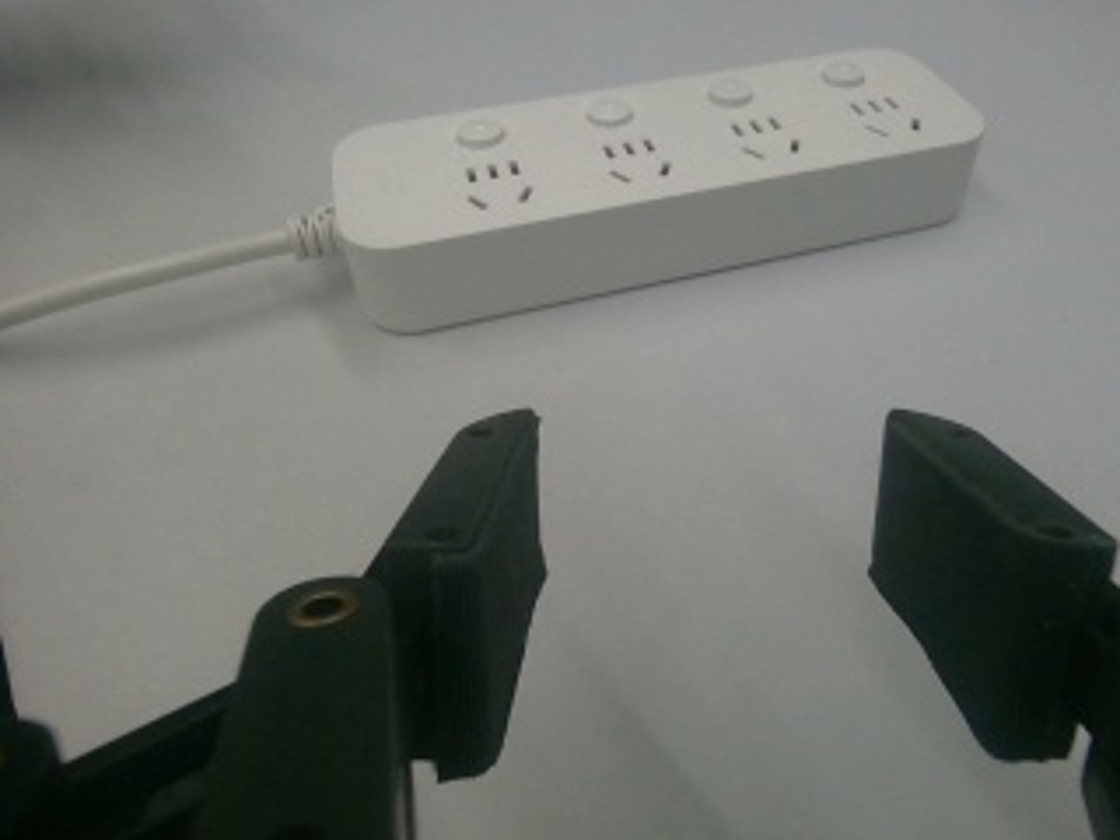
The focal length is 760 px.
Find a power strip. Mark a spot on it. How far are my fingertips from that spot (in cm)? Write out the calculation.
Where the fingertips would meet: at (685, 463), depth ~ 11.2 cm
Power strip: at (540, 201), depth ~ 21.4 cm
Forward = object depth - fingertip depth = 21.4 - 11.2 = 10.2 cm
Right of the fingertips ~ -3.3 cm
Down from the fingertips ~ -6.8 cm
Straight-line distance = sqrt(forward**2 + right**2 + down**2) = sqrt(10.2**2 + (-3.3)**2 + (-6.8)**2) = 12.7 cm
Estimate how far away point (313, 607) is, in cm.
6.7
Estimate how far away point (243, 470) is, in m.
0.19
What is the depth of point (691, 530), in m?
0.18
